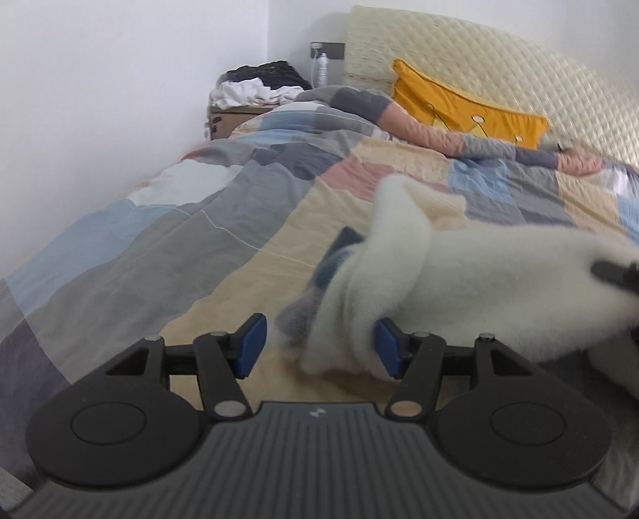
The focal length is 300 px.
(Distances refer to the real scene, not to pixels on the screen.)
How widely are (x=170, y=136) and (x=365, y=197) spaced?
3.034 feet

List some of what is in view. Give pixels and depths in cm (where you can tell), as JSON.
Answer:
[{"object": "patchwork quilt", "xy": [248, 256], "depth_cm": 35.5}, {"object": "quilted headboard", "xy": [519, 72], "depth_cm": 85.1}, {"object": "orange pillow", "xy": [471, 116], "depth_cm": 91.3}, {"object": "fluffy cream sweater", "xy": [499, 280]}]

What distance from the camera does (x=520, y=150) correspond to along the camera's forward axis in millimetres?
686

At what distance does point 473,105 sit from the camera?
3.044 ft

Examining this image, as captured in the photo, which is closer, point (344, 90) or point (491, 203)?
point (491, 203)

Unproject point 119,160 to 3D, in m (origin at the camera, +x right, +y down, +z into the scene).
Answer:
(-0.706, -0.312, 0.837)

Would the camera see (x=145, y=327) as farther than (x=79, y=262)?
No

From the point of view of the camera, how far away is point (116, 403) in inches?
2.03

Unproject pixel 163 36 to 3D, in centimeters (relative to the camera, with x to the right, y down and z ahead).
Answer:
(-58.7, -79.5, 77.9)

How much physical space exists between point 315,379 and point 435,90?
3.645 ft

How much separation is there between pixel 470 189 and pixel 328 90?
54.0cm

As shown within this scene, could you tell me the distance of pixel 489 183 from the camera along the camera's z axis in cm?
61.3

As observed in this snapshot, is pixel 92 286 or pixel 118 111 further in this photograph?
pixel 118 111

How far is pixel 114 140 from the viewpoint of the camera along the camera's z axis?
31.12 inches

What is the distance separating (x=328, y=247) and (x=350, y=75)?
1136mm

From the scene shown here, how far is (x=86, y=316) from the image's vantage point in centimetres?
23.1

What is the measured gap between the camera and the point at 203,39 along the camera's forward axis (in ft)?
3.133

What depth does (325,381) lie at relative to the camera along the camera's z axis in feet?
0.710
